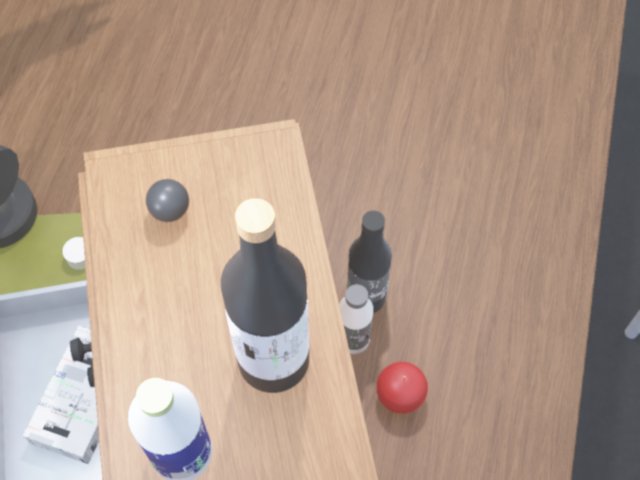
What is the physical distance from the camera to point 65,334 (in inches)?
53.33

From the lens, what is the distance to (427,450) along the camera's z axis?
1284 mm

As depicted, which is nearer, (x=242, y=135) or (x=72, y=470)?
(x=242, y=135)

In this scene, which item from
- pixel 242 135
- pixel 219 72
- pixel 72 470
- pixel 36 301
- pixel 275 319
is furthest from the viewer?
pixel 219 72

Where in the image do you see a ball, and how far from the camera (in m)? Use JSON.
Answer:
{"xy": [167, 200], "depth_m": 1.015}

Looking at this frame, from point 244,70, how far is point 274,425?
83.0 cm

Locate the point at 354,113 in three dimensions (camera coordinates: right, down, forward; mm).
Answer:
(58, -214, 1562)

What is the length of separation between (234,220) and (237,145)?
0.340ft

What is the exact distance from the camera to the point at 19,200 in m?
1.441

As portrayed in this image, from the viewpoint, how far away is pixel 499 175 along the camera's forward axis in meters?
1.501

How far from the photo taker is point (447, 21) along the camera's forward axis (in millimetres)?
1659

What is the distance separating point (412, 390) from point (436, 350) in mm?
114

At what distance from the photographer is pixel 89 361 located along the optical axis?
1.294 meters

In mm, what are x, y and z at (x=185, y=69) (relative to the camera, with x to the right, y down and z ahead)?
(-235, -298, 1609)

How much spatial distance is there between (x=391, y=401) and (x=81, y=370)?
43.4cm

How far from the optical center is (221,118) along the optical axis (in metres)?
1.558

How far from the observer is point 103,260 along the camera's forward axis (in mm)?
1031

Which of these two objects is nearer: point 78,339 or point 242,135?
point 78,339
